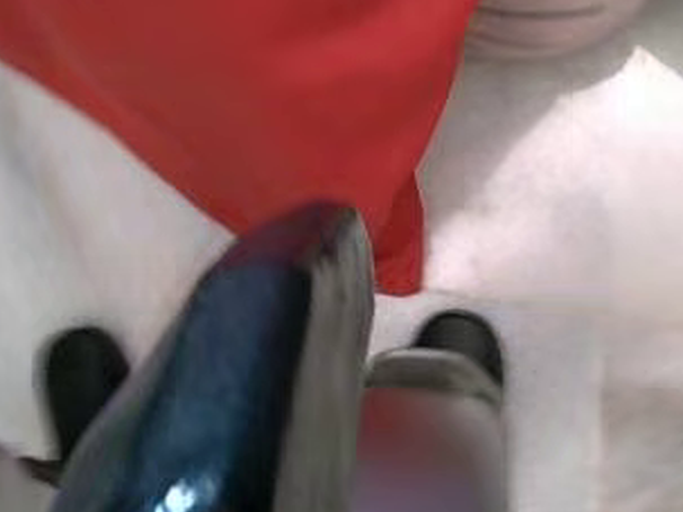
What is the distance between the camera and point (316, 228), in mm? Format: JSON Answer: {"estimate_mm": 82}
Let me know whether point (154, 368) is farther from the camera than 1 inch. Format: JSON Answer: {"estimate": true}
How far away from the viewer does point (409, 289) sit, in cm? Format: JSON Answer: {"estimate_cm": 63.6}
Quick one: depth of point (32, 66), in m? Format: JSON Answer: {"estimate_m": 0.679}
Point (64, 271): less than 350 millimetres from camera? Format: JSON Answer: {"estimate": false}
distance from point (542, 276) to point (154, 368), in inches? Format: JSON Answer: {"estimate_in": 22.8}
